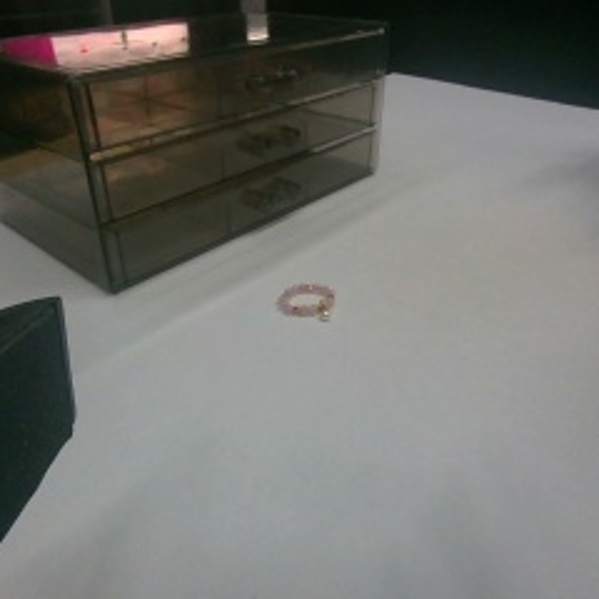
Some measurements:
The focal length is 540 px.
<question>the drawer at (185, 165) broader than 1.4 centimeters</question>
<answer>Yep</answer>
